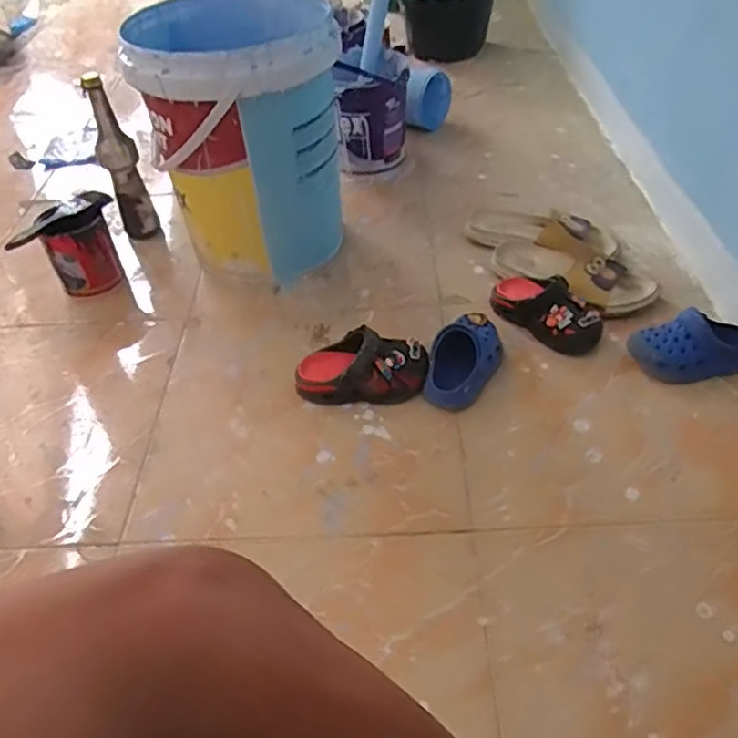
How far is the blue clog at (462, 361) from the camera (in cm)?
88.3
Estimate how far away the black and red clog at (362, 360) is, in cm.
87.8
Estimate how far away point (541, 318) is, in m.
0.907
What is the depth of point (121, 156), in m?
1.107
